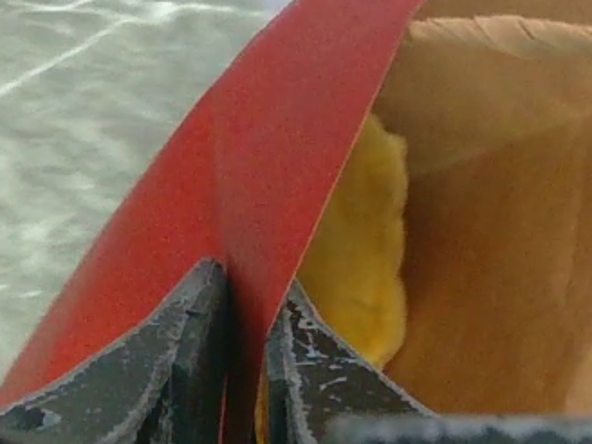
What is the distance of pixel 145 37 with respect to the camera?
406mm

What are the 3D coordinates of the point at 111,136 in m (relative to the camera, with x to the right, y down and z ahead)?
(-0.093, -0.043, 0.387)

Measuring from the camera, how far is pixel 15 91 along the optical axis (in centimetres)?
37.3

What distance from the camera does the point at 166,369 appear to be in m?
0.09

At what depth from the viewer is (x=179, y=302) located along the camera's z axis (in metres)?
0.12

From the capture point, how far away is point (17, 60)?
377 millimetres

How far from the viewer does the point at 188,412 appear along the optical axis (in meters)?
0.08

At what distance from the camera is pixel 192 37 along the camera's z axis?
0.42 m

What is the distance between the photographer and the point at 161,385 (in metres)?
0.09

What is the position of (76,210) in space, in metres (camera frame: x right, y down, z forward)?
(-0.105, -0.006, 0.371)

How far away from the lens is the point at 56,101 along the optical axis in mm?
379

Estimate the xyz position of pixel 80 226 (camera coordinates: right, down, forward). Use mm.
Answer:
(-103, 2, 370)
